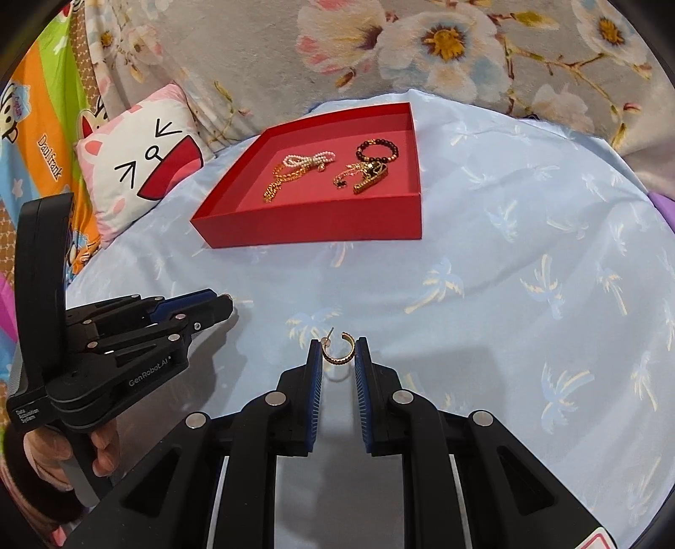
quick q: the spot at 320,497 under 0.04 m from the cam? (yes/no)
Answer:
No
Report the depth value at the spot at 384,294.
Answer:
About 0.189 m
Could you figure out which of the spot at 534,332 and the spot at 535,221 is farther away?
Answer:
The spot at 535,221
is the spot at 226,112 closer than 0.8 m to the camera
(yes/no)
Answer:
Yes
